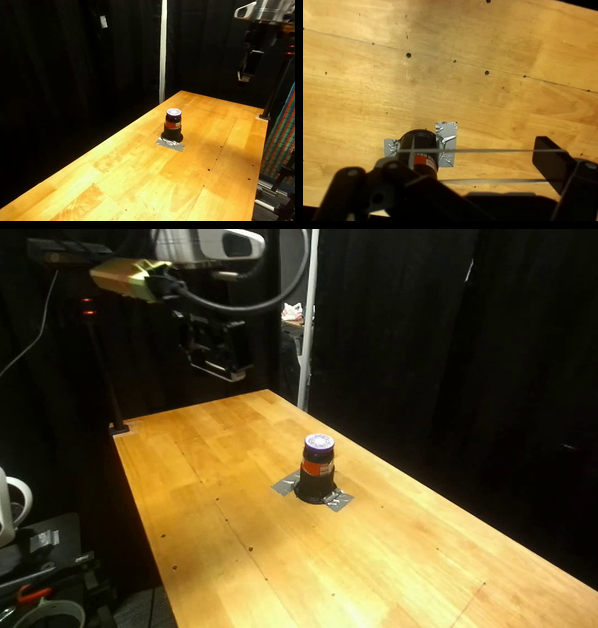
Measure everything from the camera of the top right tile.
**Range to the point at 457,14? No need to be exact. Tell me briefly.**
Close to 402 mm.

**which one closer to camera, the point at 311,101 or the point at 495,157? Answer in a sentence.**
The point at 311,101 sits closer.

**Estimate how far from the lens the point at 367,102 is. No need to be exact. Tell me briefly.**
Close to 456 mm.

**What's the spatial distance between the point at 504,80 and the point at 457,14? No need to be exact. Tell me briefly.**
Best guess: 161 mm.

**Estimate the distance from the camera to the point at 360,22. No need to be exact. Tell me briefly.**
Approximately 391 mm.

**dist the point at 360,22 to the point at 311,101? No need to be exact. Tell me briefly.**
roughly 195 mm

